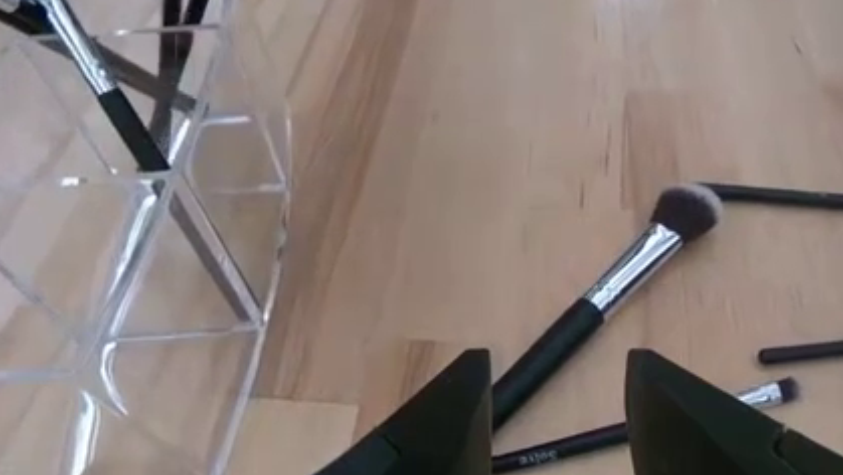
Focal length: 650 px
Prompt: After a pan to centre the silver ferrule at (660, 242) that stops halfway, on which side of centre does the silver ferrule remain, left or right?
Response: right

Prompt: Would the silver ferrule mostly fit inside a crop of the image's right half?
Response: yes

